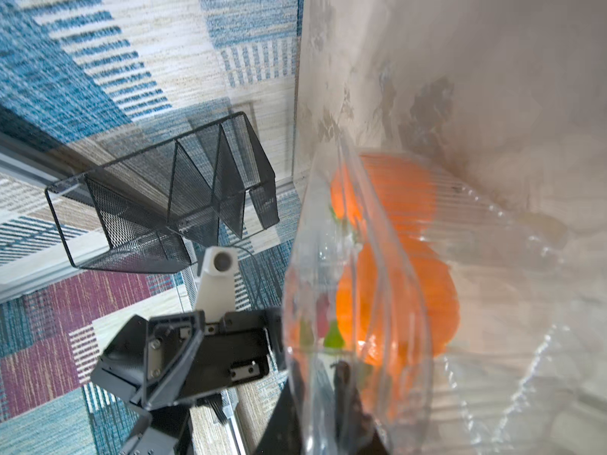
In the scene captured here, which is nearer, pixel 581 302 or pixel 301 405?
pixel 301 405

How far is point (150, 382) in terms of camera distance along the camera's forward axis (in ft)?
0.686

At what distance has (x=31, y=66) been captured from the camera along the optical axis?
28.1 centimetres

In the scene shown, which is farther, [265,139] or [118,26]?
[265,139]

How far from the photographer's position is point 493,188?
0.126 meters

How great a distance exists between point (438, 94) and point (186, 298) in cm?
80.4

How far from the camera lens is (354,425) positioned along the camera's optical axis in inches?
2.45

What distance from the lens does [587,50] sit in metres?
0.076

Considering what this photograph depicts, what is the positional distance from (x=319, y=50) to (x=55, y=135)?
368 millimetres

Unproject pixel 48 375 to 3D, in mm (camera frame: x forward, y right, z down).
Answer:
(728, -670, 366)

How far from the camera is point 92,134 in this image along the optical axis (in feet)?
1.282

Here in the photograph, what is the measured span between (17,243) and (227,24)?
604 millimetres

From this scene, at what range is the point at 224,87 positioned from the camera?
0.395 metres

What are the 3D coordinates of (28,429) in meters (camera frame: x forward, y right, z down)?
(0.705, -0.696, 0.479)

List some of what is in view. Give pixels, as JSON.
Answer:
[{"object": "oranges", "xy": [401, 275]}]

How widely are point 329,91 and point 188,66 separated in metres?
0.197

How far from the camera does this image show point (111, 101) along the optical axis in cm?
35.2

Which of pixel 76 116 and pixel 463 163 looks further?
pixel 76 116
